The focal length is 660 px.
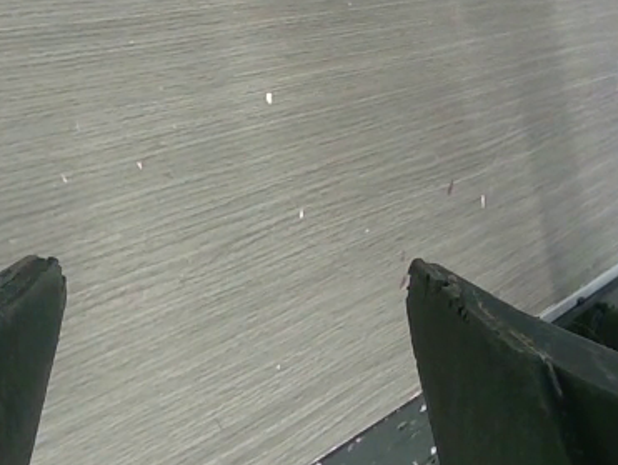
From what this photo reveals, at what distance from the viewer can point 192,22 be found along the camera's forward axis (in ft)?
0.966

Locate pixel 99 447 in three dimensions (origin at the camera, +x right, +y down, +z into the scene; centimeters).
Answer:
(-8.7, 8.9, 26.9)

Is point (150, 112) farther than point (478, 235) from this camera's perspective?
No

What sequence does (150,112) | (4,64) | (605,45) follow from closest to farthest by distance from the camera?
(4,64) < (150,112) < (605,45)

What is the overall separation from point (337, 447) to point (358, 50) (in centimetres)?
21.7

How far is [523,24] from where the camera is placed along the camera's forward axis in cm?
47.5

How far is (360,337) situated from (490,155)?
0.538 ft

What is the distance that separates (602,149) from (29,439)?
531 millimetres

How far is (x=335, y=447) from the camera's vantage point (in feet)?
1.177

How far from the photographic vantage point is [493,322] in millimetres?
105

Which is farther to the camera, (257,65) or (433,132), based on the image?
(433,132)

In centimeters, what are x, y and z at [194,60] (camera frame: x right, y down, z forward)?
(-5.3, -7.9, 29.5)

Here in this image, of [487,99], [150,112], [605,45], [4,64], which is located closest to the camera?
[4,64]

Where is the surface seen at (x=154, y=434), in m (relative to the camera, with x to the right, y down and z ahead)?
(-0.068, 0.088, 0.286)

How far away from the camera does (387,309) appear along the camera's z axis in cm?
38.4

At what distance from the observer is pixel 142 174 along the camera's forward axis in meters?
0.279

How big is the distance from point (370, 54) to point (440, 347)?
274 millimetres

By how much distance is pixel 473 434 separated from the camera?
4.38 inches

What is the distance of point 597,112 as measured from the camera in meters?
0.548

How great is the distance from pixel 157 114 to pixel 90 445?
0.470ft

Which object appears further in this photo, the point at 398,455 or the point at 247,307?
the point at 398,455

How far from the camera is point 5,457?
110 mm

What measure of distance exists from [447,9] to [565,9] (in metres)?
0.149
